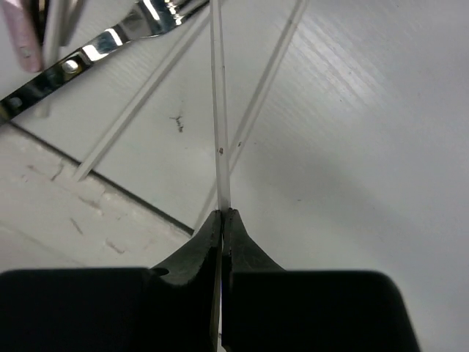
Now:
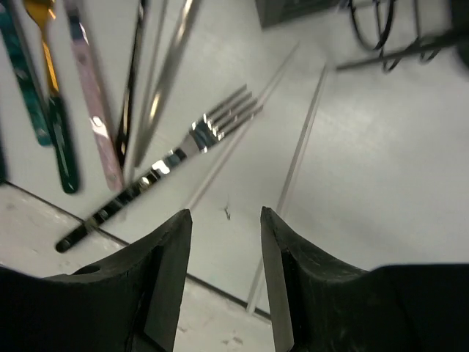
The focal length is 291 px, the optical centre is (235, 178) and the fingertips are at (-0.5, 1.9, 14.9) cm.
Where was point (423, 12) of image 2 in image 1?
out of view
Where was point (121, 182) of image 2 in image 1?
[39, 60]
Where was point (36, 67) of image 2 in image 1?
out of view
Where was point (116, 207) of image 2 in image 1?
[33, 96]
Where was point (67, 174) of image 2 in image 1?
out of view
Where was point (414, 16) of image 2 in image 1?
out of view
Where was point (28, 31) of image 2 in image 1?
out of view
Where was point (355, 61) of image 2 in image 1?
out of view
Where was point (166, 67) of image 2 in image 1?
out of view
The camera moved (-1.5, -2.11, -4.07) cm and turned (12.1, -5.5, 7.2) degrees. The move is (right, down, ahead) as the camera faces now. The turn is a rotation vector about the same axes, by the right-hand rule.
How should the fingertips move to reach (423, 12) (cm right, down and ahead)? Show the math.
Match in image 1: out of view, so can't triangulate
Estimated depth ≈ 21.1 cm
Right of the camera ≈ 13.8 cm
Down from the camera ≈ -12.2 cm
From the fingertips = (right, down, depth) - fingertips = (13.8, -12.2, 21.1) - (-0.5, 1.9, 14.9) = (14.3, -14.1, 6.2) cm
Would closing now pinch that exact spot? no
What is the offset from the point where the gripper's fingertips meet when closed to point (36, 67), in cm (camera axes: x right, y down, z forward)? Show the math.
Match in image 1: out of view, so can't triangulate
Estimated depth ≈ 22.2 cm
Right of the camera ≈ -15.5 cm
Down from the camera ≈ -8.6 cm
From the fingertips = (right, down, depth) - fingertips = (-15.5, -8.6, 22.2) - (-0.5, 1.9, 14.9) = (-15.0, -10.5, 7.3) cm
Would closing now pinch that exact spot? no
